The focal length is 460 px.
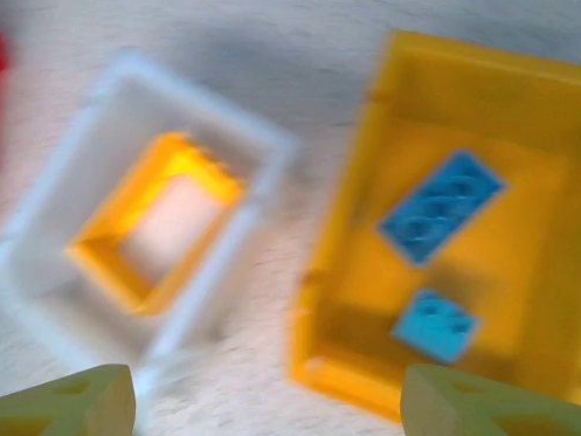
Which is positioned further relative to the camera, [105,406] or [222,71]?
[222,71]

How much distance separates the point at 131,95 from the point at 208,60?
3.50 inches

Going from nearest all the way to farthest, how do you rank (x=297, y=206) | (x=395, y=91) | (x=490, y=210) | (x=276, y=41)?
(x=395, y=91) → (x=490, y=210) → (x=297, y=206) → (x=276, y=41)

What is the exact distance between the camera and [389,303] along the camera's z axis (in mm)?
268

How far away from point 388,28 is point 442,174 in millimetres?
115

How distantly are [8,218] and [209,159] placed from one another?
181 millimetres

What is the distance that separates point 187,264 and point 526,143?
0.20 m

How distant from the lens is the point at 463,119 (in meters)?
0.26

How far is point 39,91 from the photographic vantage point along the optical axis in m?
0.35

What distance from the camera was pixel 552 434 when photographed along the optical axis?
0.07 m

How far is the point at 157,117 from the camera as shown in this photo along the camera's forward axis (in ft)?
0.91

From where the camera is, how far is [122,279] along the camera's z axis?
27.4 centimetres

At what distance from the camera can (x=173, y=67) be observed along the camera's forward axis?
1.084ft

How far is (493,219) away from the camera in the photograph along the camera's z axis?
0.874 feet

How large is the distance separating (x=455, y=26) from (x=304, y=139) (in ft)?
0.39

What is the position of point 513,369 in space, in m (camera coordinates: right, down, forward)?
(0.118, 0.080, 0.248)

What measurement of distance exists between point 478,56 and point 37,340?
0.32 m

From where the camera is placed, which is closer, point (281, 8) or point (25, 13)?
point (281, 8)

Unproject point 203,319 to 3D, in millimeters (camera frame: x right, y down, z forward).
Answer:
(-45, 52, 234)

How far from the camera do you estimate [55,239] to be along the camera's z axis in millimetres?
264

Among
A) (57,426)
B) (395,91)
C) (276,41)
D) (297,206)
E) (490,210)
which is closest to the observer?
(57,426)

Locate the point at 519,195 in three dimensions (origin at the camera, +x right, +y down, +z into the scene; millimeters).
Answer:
(129, -13, 266)
